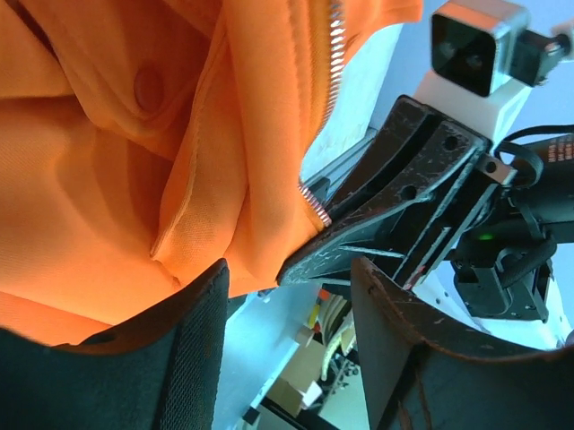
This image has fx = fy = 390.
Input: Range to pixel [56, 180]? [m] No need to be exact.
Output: About 0.14 m
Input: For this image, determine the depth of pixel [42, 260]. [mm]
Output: About 143 mm
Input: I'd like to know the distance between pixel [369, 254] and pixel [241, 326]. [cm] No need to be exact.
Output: About 32 cm
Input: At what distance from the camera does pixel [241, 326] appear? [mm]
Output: About 496 mm
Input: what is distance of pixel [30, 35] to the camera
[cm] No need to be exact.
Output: About 11 cm
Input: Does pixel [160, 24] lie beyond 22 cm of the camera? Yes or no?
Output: No
